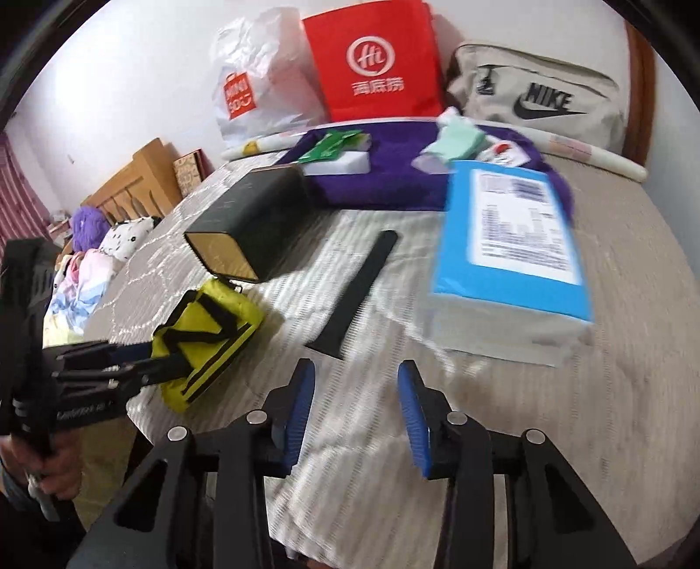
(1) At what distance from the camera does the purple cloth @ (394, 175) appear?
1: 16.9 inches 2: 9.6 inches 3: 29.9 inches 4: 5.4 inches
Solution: 2: 9.6 inches
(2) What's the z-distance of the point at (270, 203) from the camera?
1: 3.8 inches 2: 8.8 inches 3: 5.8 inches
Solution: 2: 8.8 inches
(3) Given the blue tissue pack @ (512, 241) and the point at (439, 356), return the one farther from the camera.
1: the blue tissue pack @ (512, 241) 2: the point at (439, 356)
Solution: 2: the point at (439, 356)
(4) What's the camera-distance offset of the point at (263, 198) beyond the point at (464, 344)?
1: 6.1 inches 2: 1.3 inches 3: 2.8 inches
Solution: 3: 2.8 inches
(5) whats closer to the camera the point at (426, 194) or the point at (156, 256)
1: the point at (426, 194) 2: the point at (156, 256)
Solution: 1: the point at (426, 194)
